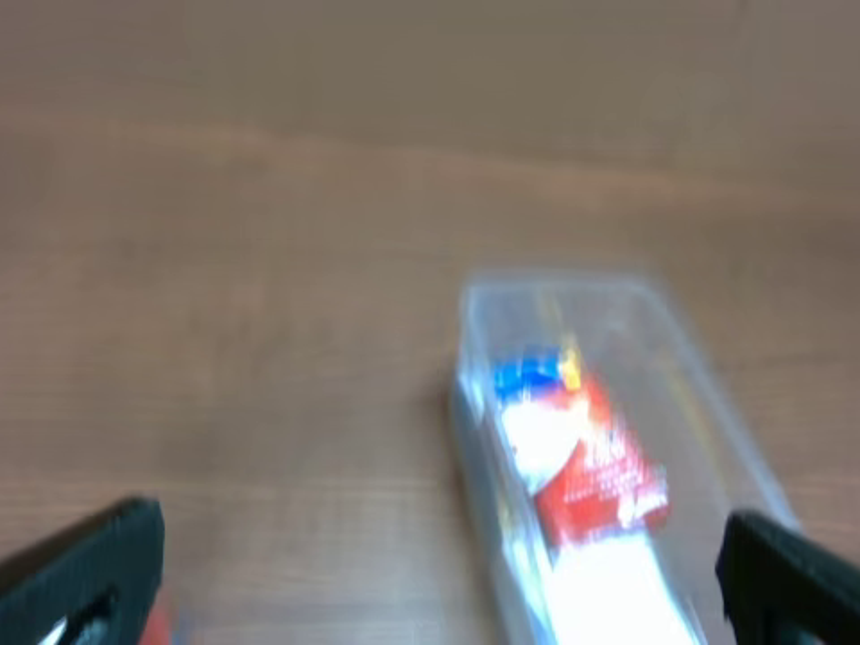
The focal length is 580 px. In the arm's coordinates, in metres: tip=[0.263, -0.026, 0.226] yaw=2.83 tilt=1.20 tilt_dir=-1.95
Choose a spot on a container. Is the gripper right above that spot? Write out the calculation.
Container: pixel (606, 581)
Spot straight below the gripper: below the picture
Gap right in the picture ≈ 0.127 m
Gap up in the picture ≈ 0.068 m
Picture right, in the arm's axes = (cos(yaw), sin(yaw)) = (cos(2.83), sin(2.83)) = (-0.952, 0.307)
Picture up, in the arm's axes = (-sin(yaw), cos(yaw)) = (-0.307, -0.952)
Move = gap right * picture right + gap up * picture up = 0.127 * (-0.952, 0.307) + 0.068 * (-0.307, -0.952) = (-0.142, -0.026) m
Goal = tip + move = (0.263, -0.026) + (-0.142, -0.026) = (0.121, -0.052) m
Distance to move = sqrt((-0.142)^2 + (-0.026)^2) = 0.144 m
Lined up (within 0.02 m)? 0.144 >= 0.02, so no
